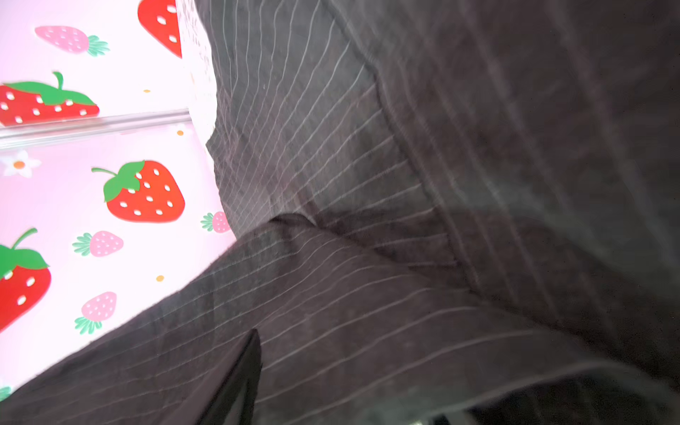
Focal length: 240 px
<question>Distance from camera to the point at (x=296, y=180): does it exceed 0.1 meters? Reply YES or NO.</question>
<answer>YES.</answer>
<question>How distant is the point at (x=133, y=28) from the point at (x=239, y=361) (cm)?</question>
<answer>64.3 centimeters.</answer>
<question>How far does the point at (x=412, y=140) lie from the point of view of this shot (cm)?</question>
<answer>9.2 centimeters.</answer>
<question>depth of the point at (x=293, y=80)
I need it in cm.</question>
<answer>14.5 centimeters.</answer>
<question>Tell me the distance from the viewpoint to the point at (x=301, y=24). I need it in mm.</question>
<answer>116 millimeters.</answer>
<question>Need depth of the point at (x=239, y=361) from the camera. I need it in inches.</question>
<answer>2.9 inches.</answer>
